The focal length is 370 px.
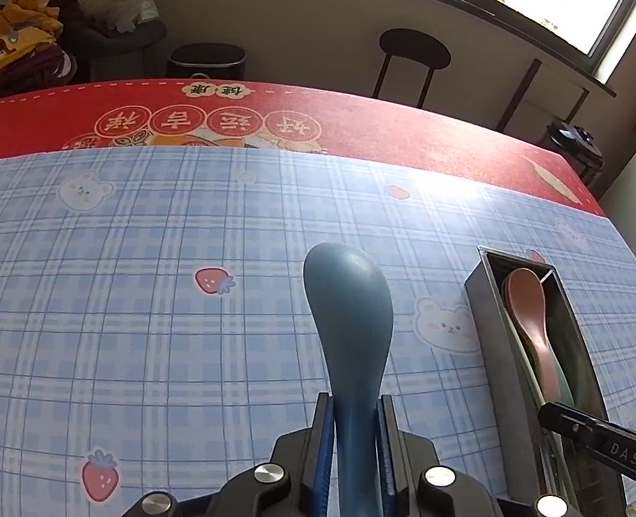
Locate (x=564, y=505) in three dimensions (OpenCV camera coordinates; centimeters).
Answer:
(5.2, 5.1, 5.2)

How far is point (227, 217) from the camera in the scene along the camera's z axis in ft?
1.03

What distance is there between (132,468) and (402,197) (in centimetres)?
35.1

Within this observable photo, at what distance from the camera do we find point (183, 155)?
1.195ft

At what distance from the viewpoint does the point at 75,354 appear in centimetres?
20.3

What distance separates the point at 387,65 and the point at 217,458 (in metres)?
1.28

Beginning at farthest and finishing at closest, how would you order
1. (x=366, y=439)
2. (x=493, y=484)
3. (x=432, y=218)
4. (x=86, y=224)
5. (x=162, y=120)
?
(x=162, y=120)
(x=432, y=218)
(x=86, y=224)
(x=493, y=484)
(x=366, y=439)

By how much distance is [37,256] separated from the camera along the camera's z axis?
0.24 m

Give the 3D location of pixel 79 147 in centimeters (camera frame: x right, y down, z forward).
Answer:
(-27.4, -13.6, 35.0)

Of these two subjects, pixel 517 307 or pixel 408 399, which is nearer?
pixel 408 399

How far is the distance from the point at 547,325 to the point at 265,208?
284 mm

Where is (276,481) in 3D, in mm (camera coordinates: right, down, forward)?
(-10, 48, 71)

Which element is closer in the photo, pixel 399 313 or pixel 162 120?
pixel 399 313

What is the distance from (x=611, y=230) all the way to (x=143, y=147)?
0.73 meters

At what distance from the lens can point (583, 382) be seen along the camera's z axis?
0.23m

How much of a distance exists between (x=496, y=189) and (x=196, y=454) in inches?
18.68

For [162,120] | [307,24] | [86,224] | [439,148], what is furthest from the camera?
[307,24]

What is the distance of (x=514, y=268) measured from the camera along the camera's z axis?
1.010ft

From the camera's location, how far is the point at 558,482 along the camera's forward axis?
0.654 ft

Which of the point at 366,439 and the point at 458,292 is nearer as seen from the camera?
the point at 366,439

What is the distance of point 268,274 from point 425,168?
274mm

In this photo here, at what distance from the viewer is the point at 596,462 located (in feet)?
0.63

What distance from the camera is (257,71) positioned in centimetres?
114.4
